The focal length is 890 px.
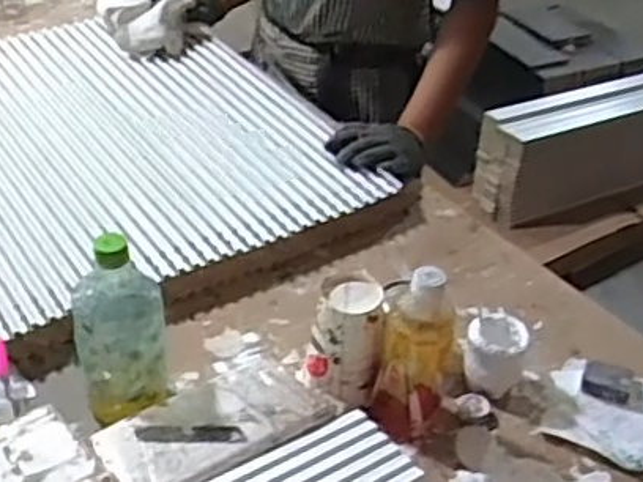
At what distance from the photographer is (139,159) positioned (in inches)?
47.83

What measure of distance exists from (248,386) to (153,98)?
0.629 meters

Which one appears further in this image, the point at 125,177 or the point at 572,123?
the point at 572,123

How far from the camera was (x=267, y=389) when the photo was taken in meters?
0.854

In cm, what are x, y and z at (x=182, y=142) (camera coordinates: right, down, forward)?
(-19.5, -13.8, 125.1)

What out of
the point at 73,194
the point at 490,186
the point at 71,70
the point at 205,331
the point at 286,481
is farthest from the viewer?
the point at 490,186

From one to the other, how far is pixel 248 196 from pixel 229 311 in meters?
0.179

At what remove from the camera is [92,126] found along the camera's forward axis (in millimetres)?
1270

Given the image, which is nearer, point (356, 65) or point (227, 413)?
point (227, 413)

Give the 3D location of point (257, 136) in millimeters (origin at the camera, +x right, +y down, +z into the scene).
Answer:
(-90, -147, 1257)

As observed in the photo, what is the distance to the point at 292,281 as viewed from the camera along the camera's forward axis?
3.549 ft

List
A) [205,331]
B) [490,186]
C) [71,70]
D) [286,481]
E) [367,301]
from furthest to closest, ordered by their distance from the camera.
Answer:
[490,186] > [71,70] > [205,331] > [367,301] > [286,481]

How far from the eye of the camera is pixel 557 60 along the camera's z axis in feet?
9.267

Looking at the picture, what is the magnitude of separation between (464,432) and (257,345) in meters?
0.242

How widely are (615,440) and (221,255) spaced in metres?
0.477

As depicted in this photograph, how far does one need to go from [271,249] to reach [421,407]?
0.310 meters

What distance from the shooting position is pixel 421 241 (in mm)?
1150

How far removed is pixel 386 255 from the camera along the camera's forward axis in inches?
44.62

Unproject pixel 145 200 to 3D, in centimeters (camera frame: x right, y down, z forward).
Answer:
(-22.1, -5.0, 112.0)

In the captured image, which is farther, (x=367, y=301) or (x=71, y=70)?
(x=71, y=70)

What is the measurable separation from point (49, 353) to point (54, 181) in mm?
285

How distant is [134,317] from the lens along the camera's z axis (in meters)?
0.818

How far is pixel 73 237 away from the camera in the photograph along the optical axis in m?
1.048
